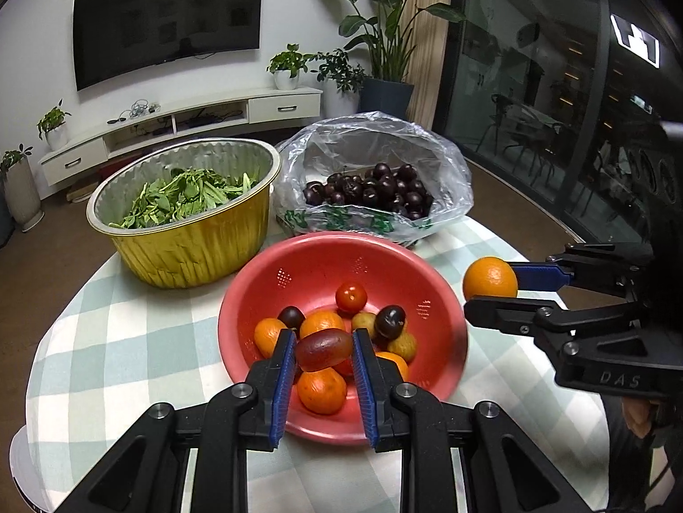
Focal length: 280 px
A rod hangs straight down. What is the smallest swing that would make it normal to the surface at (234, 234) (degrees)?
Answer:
Approximately 82 deg.
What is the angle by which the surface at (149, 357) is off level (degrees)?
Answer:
Approximately 0 deg.
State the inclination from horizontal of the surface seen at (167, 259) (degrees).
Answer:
Approximately 78 deg.
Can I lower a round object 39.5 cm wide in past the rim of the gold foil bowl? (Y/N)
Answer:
N.
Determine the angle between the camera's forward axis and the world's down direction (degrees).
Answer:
Approximately 48 deg.
